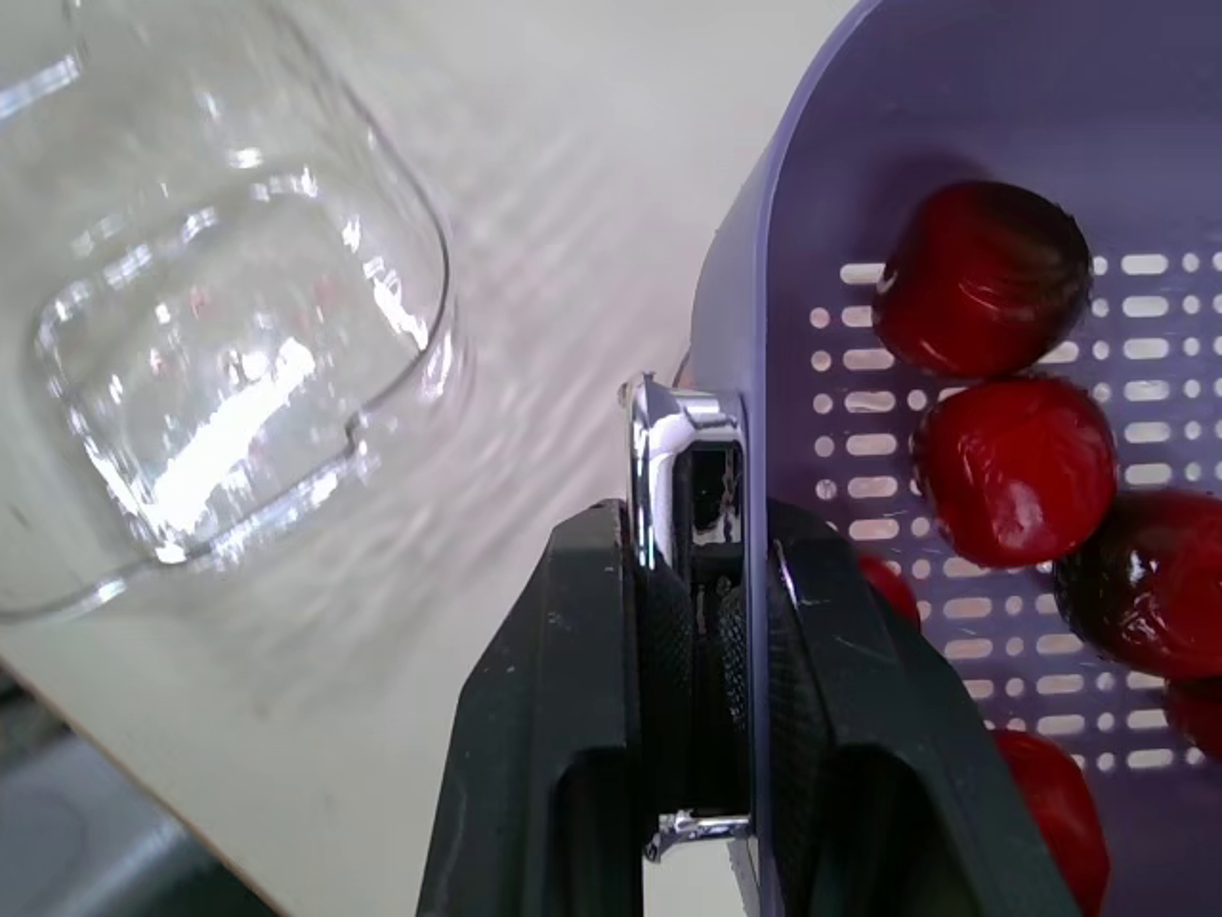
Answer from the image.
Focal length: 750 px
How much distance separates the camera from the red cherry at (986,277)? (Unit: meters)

0.112 meters

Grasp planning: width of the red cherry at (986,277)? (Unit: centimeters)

2.9 centimeters

